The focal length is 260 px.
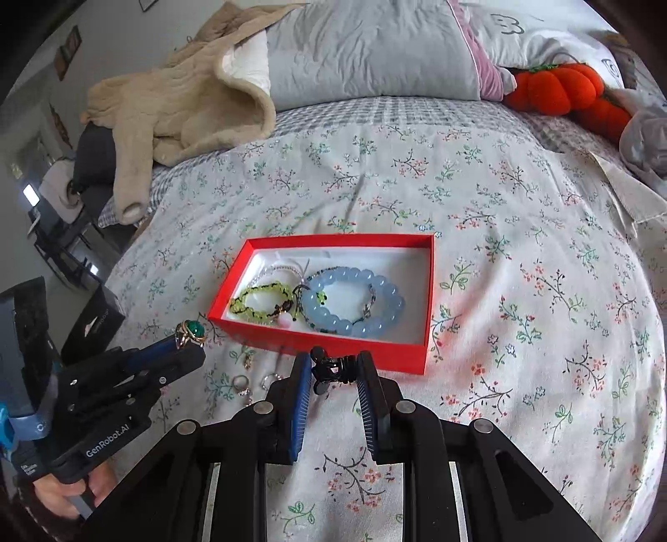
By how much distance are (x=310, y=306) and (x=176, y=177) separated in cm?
62.5

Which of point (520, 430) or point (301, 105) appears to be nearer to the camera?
point (520, 430)

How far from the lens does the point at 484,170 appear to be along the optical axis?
0.301m

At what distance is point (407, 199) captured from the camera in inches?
12.03

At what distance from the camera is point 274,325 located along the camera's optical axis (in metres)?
0.201

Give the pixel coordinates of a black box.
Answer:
(94,321)

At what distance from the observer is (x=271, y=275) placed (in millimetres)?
239

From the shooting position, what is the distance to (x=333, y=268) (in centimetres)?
21.4

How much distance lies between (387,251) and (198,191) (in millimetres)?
513

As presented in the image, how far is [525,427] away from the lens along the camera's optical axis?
0.133 m

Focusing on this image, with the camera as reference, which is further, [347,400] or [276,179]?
[276,179]

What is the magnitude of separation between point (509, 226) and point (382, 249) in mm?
166

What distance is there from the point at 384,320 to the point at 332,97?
669 mm

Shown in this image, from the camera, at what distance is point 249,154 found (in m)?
0.437

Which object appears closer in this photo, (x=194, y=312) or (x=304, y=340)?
(x=304, y=340)

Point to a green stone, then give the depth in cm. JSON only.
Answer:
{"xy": [193, 329], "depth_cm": 15.9}

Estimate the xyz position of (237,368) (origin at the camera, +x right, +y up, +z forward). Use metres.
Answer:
(-0.093, -0.072, 0.229)

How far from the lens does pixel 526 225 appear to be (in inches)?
8.93

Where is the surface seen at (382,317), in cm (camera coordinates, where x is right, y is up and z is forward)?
(3.3, -1.6, 17.4)

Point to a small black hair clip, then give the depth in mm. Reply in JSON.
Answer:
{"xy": [334, 369], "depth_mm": 120}
